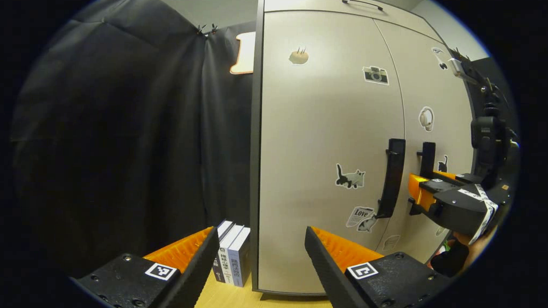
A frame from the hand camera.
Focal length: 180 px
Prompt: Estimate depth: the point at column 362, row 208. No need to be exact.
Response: ~26 cm

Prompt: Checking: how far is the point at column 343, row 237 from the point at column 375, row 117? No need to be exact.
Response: ~25 cm

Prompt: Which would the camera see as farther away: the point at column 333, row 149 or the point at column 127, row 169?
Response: the point at column 127, row 169

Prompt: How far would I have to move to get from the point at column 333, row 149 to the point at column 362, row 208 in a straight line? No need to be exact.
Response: ~13 cm

